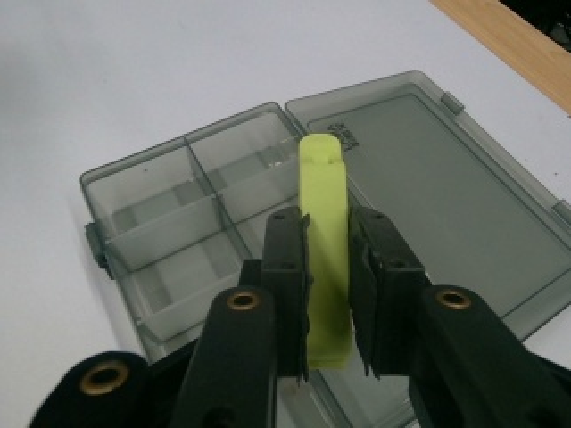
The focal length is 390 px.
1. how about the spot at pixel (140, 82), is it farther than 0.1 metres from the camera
yes
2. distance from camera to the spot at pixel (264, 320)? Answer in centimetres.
around 6.1 centimetres
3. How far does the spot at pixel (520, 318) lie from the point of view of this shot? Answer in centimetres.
around 22.4 centimetres
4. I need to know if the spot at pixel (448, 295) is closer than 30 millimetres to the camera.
no
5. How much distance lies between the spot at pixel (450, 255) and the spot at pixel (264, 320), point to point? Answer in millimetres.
around 211 millimetres
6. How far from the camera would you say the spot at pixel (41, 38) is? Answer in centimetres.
around 34.6 centimetres
